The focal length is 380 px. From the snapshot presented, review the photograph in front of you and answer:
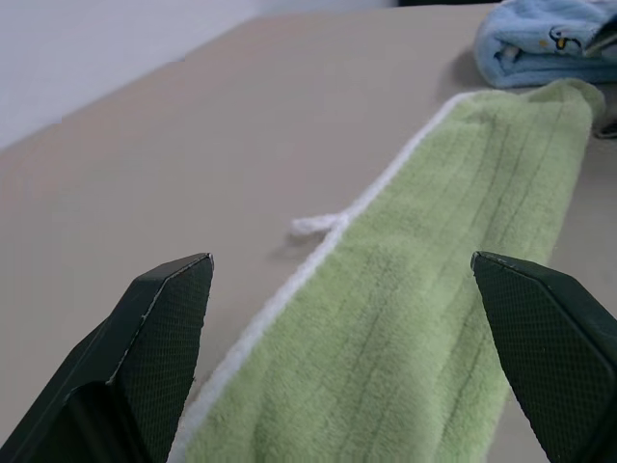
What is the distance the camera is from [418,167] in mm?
241

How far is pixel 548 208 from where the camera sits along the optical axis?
191mm

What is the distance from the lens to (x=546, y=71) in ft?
0.960

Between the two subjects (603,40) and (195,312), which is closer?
(195,312)

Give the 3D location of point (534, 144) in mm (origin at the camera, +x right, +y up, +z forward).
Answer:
(137, 54, 228)

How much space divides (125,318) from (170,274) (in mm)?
15

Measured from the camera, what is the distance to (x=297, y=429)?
0.415 feet

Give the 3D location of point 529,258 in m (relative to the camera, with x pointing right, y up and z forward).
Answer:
(0.098, -0.011, 0.167)

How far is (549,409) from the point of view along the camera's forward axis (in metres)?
0.070

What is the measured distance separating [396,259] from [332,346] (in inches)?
2.12

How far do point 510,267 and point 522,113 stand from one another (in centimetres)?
21.7

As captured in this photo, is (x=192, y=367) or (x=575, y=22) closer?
(x=192, y=367)

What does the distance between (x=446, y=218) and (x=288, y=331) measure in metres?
0.104

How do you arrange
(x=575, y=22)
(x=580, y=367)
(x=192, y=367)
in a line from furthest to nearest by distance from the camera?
(x=575, y=22), (x=192, y=367), (x=580, y=367)

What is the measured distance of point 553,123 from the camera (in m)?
0.239

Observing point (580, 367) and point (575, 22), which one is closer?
point (580, 367)

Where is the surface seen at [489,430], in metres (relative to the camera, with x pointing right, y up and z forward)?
(0.058, -0.064, 0.122)

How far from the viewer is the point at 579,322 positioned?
0.063 metres

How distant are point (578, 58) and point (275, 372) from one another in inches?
12.07

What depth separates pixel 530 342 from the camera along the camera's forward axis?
0.076 meters

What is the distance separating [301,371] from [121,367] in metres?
0.093

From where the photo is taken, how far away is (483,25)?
1.060 ft

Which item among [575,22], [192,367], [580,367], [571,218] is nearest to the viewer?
[580,367]
